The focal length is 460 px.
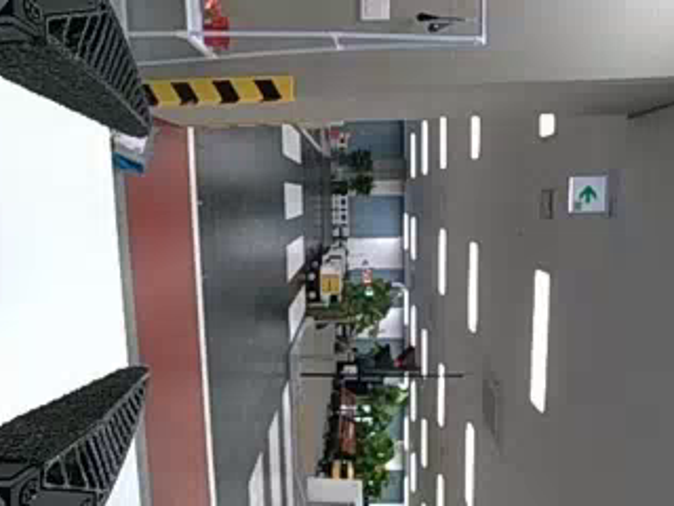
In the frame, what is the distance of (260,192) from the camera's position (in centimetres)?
515.4

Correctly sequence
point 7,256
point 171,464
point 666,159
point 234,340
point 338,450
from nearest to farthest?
point 7,256, point 666,159, point 171,464, point 234,340, point 338,450

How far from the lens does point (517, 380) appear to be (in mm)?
4762

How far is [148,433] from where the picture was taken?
3.020 meters

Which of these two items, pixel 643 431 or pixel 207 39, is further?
pixel 643 431

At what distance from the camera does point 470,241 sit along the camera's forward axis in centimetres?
662.7

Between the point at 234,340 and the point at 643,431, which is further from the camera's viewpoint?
the point at 234,340

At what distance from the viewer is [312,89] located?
6.603ft

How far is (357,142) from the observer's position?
11568 millimetres

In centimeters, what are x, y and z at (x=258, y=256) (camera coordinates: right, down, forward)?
(-85.7, 3.3, 494.4)

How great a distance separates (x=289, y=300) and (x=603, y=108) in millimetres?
5186

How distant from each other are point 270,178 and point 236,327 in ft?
7.546

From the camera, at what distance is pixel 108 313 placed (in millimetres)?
514

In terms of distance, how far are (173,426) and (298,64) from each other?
2.447m

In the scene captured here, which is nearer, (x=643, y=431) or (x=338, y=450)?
(x=643, y=431)

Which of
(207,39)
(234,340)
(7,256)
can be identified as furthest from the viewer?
(234,340)

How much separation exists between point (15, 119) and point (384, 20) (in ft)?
6.124

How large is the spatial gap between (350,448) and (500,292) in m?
6.643

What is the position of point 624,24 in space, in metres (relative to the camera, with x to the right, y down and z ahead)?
(1.191, -0.948, 1.883)

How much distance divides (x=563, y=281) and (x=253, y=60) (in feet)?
9.671

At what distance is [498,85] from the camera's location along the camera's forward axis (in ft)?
6.515

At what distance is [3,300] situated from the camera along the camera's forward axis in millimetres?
365

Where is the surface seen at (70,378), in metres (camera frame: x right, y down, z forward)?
(-0.265, 0.125, 0.448)
